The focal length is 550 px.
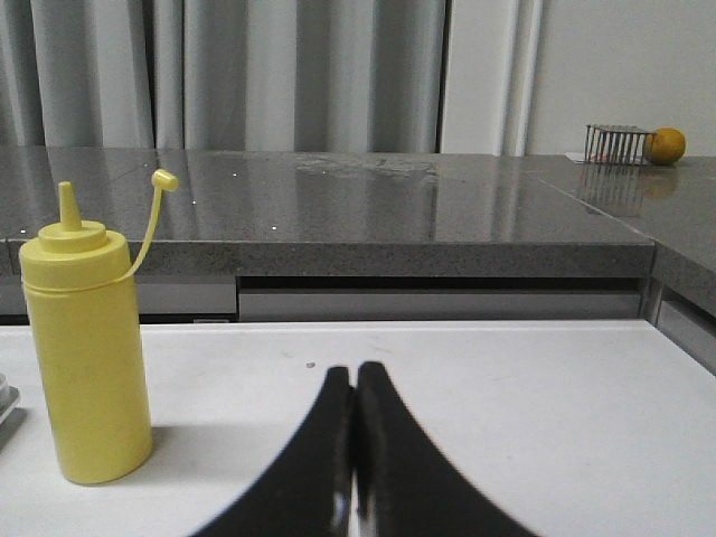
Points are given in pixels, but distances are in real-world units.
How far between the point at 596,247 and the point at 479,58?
67.6 cm

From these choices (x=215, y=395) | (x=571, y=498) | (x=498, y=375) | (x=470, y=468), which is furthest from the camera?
(x=498, y=375)

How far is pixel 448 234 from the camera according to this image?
2.027 feet

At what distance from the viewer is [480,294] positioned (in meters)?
0.629

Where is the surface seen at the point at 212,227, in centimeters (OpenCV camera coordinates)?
(-15.9, -3.1, 61.7)

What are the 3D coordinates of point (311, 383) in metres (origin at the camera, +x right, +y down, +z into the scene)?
(-0.039, 0.116, 0.499)

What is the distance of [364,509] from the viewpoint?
90 mm

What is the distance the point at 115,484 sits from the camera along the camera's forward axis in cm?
37.4

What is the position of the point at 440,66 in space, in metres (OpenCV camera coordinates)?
(0.180, -0.395, 1.159)

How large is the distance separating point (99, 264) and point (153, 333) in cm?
26.7

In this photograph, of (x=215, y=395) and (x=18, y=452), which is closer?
(x=18, y=452)

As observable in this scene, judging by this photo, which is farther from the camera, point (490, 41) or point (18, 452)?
point (490, 41)

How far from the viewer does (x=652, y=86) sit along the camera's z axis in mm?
1198

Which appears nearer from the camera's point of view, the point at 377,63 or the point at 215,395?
the point at 215,395

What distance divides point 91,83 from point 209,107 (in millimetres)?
243

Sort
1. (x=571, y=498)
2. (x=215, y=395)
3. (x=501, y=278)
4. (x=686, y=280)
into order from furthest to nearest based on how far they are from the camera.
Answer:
1. (x=501, y=278)
2. (x=686, y=280)
3. (x=215, y=395)
4. (x=571, y=498)

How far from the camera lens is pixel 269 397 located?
0.475 meters

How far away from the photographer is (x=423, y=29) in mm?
1132

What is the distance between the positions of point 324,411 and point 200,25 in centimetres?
112.7

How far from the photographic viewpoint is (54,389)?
1.143 feet

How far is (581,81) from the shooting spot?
1179 mm

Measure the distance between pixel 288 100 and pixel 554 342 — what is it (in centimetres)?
77.6

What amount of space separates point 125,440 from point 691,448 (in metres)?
0.415
